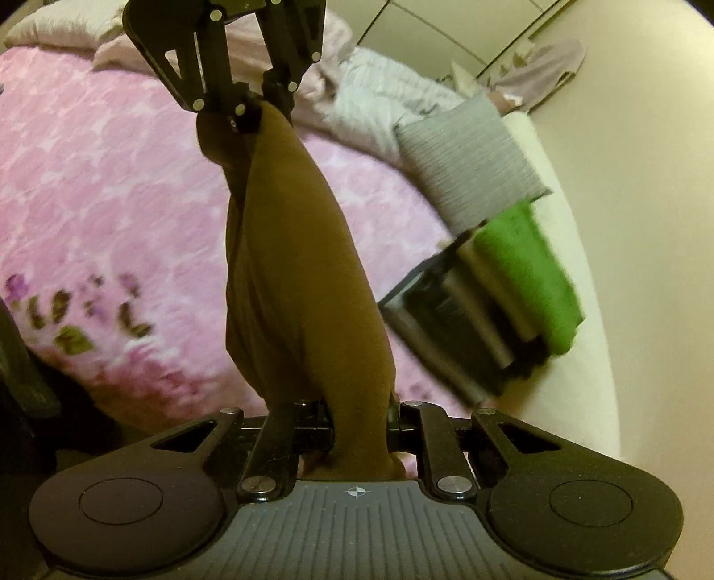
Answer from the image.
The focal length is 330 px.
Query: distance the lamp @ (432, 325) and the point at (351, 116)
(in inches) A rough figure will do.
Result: No lamp in view.
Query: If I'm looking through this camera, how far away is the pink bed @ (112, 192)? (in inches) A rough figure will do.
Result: 22
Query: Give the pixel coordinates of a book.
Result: Not in the image.
